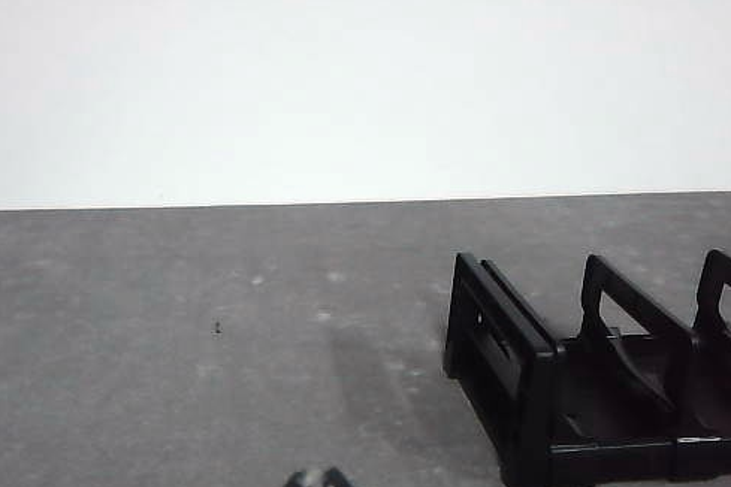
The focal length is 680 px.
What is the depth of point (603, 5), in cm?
68.5
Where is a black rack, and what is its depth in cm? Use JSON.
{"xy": [676, 402], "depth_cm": 33.3}
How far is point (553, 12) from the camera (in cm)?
68.4
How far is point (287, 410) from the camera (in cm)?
39.0
